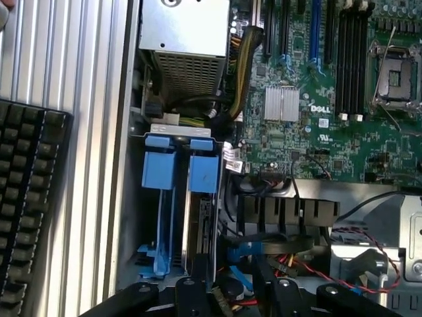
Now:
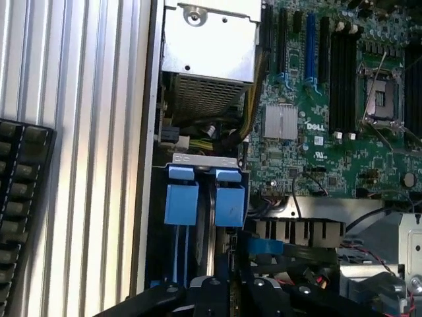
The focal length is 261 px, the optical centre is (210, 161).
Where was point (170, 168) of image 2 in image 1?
[148, 137]
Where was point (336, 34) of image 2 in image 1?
[345, 13]
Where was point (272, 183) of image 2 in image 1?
[272, 165]
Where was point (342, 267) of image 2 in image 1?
[334, 247]
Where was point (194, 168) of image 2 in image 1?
[172, 138]
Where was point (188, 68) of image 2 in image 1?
[163, 45]
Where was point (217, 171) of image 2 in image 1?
[192, 140]
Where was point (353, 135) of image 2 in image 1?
[360, 116]
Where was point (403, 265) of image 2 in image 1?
[404, 249]
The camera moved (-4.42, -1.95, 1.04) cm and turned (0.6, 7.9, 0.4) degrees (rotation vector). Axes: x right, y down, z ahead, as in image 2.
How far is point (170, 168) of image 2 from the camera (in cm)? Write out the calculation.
Same point in image 1: (148, 137)
Lens distortion: small
Without the rotation = (148, 137) rotated by (-0.6, -7.9, -0.4) degrees = (108, 139)
Shift in x = 108 - 170 = -62 px
Pixels from centre = 108 - 210 = -102 px
Depth = (focal length * move right - pixels from centre * move ahead) / shift = (261 * (-4.42) - (-102) * 1.04) / (-62) = (-1153.62 - (-106.08)) / (-62) = -1047.54 / (-62) = 16.9 cm
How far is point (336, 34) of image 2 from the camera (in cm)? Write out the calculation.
Same point in image 1: (345, 13)
Lens distortion: small
Without the rotation = (345, 13) rotated by (-0.6, -7.9, -0.4) degrees = (301, 24)
Shift in x = 301 - 336 = -35 px
Pixels from centre = 301 - 210 = 91 px
Depth = (focal length * move right - pixels from centre * move ahead) / shift = (261 * (-4.42) - 91 * 1.04) / (-35) = (-1153.62 - 94.64) / (-35) = -1248.26 / (-35) = 35.7 cm
